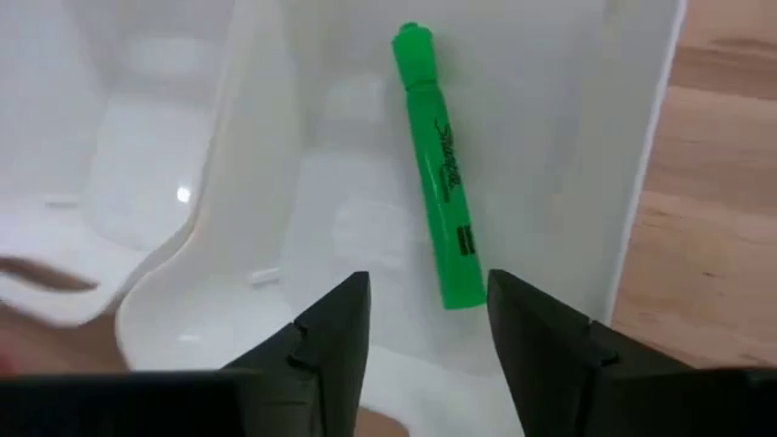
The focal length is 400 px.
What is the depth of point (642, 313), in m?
0.16
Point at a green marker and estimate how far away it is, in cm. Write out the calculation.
Location: (436, 169)
Opposite edges: (410, 24), (466, 307)
Size in pixels = sqrt((466 - 410)**2 + (307 - 24)**2) = 288 px
True size ~ 12.4 cm
Distance = focal length * true size / size in pixels = 400 * 12.4 / 288 = 17.2 cm
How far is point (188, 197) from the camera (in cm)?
21.4
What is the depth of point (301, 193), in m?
0.20
